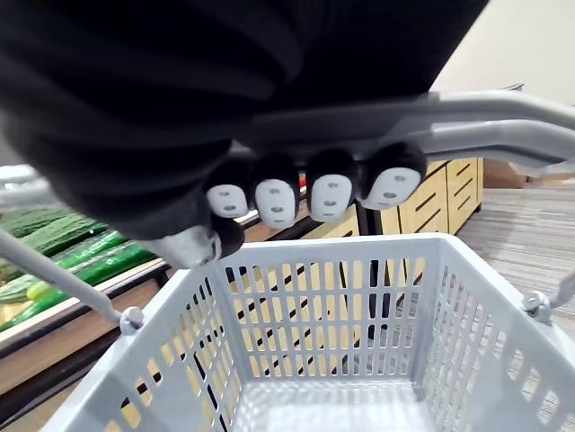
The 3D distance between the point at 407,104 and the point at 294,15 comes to 0.035 m.
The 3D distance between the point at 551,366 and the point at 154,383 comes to 0.221 m.
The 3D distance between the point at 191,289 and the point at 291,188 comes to 0.199 m.
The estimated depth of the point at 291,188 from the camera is 0.081 m.
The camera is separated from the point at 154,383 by 0.180 m.
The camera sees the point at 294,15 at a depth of 0.049 m.
